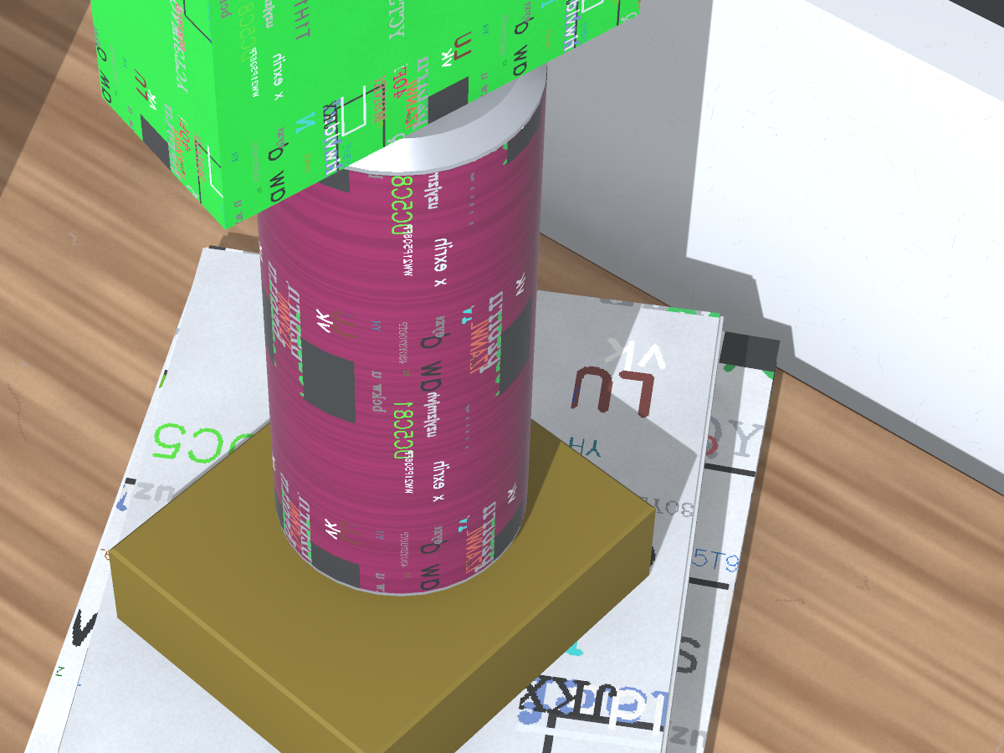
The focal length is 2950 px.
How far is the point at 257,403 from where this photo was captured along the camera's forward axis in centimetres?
67.5

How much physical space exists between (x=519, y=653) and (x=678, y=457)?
0.251 feet

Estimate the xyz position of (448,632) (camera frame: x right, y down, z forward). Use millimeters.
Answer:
(-11, 52, 604)

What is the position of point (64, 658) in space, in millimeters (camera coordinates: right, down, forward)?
(-98, 63, 659)

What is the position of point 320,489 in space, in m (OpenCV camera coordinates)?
(-0.036, 0.022, 0.585)

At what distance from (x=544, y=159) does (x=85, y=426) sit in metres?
0.138

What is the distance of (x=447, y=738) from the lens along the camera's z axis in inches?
23.93

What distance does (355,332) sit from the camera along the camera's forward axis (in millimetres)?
542

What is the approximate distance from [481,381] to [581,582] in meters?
0.074

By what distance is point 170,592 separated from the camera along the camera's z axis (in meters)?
0.609

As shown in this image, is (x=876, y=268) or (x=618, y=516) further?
(x=876, y=268)

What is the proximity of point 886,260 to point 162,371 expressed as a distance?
0.175 metres

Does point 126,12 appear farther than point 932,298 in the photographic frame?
No

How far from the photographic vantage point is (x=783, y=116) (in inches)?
27.12

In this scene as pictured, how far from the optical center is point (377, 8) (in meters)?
0.479

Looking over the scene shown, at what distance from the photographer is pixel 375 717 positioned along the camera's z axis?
0.591m

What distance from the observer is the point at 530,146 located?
20.61 inches

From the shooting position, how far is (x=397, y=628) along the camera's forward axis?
60.5 cm

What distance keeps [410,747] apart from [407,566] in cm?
3.7

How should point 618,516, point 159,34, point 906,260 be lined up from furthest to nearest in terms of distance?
point 906,260 > point 618,516 > point 159,34

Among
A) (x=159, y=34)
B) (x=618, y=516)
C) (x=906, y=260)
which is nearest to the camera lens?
(x=159, y=34)

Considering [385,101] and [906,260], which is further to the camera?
[906,260]

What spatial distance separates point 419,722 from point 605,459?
98mm
